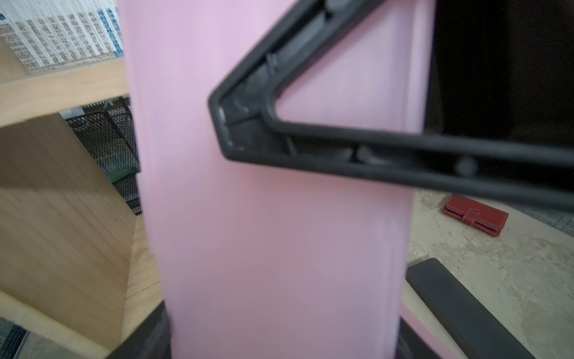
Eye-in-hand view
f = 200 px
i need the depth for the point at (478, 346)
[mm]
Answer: 299
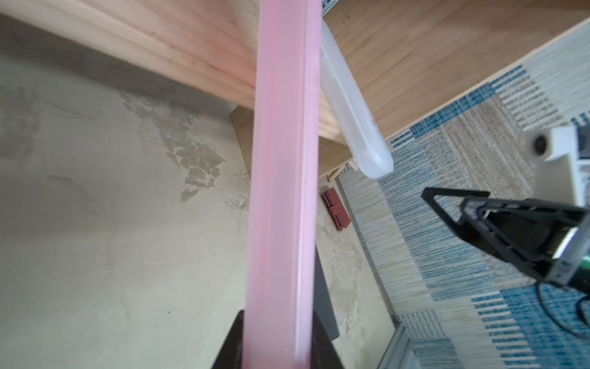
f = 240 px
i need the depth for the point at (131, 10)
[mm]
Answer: 83
